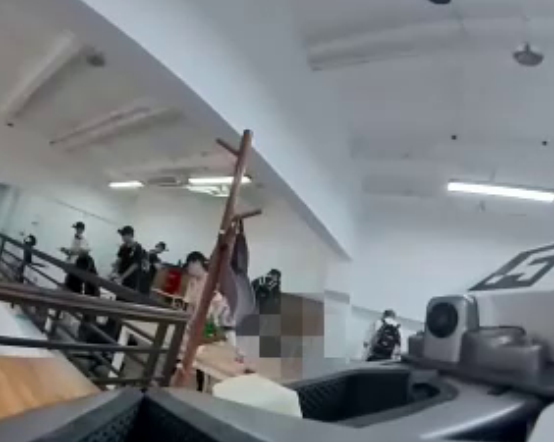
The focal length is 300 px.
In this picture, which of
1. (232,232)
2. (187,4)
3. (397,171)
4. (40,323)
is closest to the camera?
(232,232)

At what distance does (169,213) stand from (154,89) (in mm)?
4774

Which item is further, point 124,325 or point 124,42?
point 124,325

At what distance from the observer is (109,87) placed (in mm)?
3421

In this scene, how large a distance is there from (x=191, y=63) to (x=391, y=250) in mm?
3972

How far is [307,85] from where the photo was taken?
276.9 centimetres

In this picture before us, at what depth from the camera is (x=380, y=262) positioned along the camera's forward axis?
456.9 cm

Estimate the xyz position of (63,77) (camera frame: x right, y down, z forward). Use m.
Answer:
(-2.717, -2.119, 3.153)

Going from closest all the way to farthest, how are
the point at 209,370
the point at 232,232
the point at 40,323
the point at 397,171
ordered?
the point at 232,232
the point at 209,370
the point at 40,323
the point at 397,171

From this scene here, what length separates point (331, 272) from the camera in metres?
4.674

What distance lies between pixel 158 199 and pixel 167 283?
1.914m

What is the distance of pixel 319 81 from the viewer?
2.978 metres

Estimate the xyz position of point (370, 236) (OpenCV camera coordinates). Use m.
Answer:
(1.391, 0.221, 4.717)

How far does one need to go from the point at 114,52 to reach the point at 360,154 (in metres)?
3.358

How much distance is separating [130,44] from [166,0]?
38.9 cm

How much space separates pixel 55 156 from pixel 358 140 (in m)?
5.843

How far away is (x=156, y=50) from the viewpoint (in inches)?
46.45

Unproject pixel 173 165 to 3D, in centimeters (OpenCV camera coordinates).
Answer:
(-176.2, -101.3, 504.2)

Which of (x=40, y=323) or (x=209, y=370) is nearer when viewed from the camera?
(x=209, y=370)

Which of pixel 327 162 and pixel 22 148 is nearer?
pixel 327 162

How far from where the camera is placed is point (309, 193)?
2816 mm

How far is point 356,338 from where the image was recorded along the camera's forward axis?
4.344 m

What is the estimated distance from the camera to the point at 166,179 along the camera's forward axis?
5.066 meters
